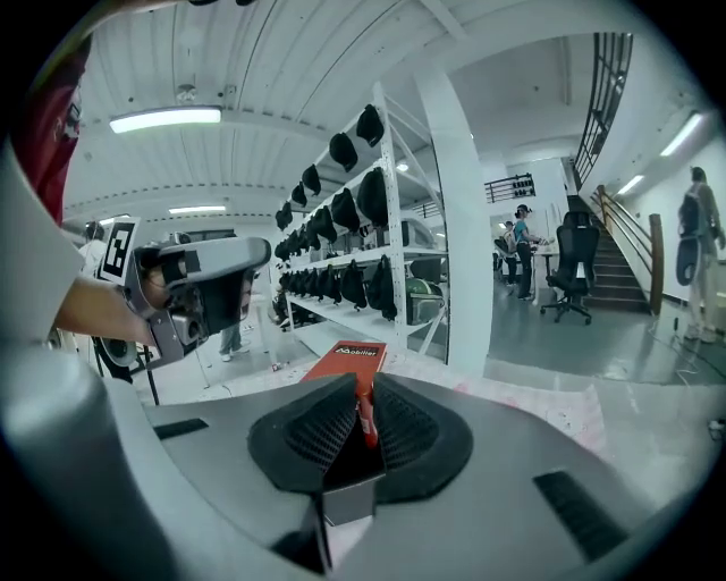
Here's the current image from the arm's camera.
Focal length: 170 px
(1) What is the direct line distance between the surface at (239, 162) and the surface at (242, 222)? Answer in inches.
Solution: I get 105.4 in.
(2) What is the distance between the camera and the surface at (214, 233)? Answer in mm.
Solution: Its depth is about 3932 mm.
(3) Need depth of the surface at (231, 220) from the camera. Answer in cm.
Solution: 408.1 cm.
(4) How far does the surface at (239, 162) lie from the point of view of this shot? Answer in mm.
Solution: It's about 2077 mm away.
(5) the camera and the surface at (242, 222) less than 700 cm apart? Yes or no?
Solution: Yes.
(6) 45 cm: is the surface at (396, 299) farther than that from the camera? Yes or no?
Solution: Yes.
